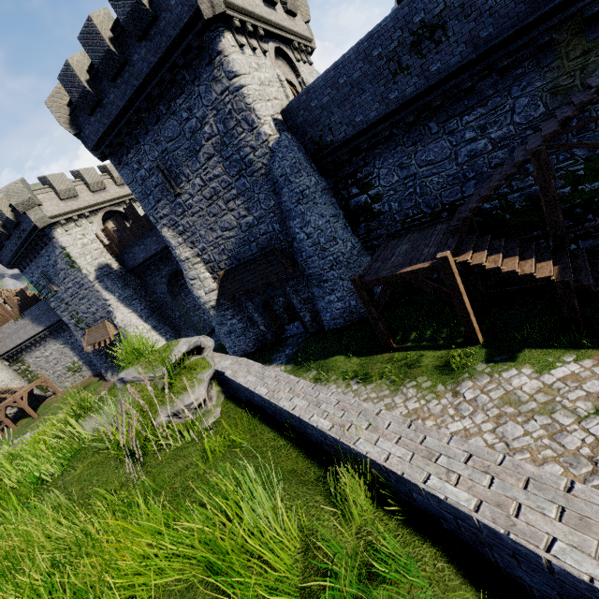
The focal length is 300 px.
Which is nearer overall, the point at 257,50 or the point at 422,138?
the point at 422,138

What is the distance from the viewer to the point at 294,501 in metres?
2.76

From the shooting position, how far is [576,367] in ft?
23.2

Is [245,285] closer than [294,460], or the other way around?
[294,460]

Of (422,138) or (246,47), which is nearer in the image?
(422,138)

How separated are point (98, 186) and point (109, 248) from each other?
5.41 m

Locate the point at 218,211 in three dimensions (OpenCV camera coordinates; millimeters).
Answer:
(-4274, -4620, 15812)

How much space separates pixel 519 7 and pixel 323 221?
8.55m

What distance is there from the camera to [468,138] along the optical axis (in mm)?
10969

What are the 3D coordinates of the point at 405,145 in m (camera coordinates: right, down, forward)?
(4.31, -6.25, 12.16)

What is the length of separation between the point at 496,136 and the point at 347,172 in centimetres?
583

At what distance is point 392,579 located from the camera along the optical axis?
213 cm

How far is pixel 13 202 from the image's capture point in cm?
2102

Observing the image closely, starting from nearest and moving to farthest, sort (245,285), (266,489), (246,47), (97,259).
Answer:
(266,489) → (246,47) → (245,285) → (97,259)

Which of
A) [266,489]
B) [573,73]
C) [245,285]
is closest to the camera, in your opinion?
[266,489]

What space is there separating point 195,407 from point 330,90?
12.6 meters

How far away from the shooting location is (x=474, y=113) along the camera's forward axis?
1052cm

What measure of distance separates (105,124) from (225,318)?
12.0 metres

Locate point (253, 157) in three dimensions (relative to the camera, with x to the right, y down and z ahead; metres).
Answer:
(-2.09, -6.41, 13.54)

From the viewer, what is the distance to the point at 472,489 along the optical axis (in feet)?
6.78

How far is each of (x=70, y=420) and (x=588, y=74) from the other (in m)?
16.0

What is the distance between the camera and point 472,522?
2.00 metres

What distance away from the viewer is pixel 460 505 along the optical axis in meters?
2.01
